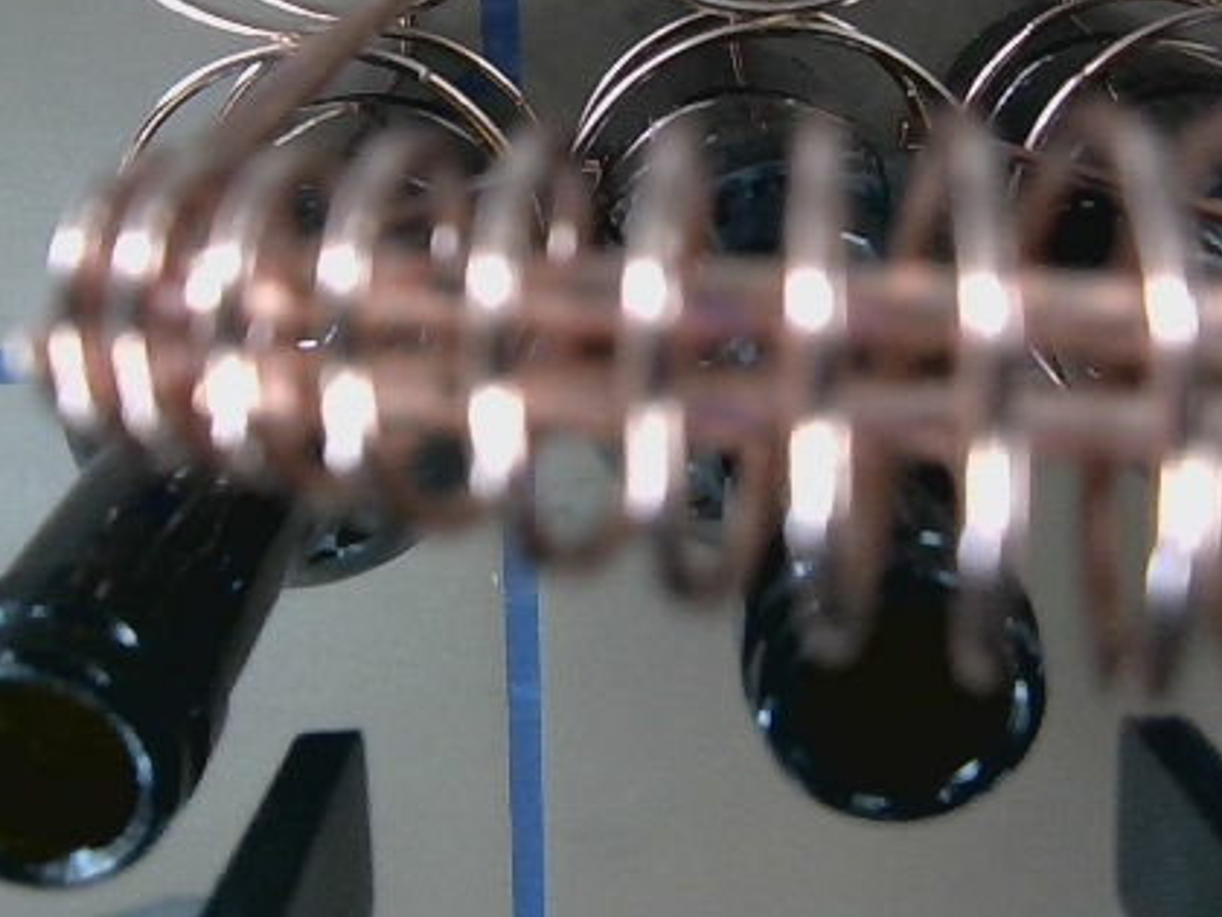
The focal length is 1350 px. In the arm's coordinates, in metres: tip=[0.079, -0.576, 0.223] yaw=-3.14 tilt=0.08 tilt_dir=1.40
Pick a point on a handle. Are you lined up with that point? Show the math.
Handle: pixel (717, 327)
Going straight down, the gripper lands at: (690, 341)
Error right in the image ≈ -0.002 m
Error up in the image ≈ 0.055 m
Image right, in the arm's axes = (cos(yaw), sin(yaw)) = (cos(-3.14), sin(-3.14)) = (-1.000, -0.002)
Image up, in the arm's axes = (-sin(yaw), cos(yaw)) = (0.002, -1.000)
Move = error right × image right + error up × image up = -0.002 × (-1.000, -0.002) + 0.055 × (0.002, -1.000) = (0.002, -0.055) m
New position = tip + move = (0.079, -0.576) + (0.002, -0.055) = (0.081, -0.631) m
Distance to move = √(0.002² + (-0.055)²) = 0.055 m
Lined up (within 0.02 m)? 0.055 ≥ 0.02, so no
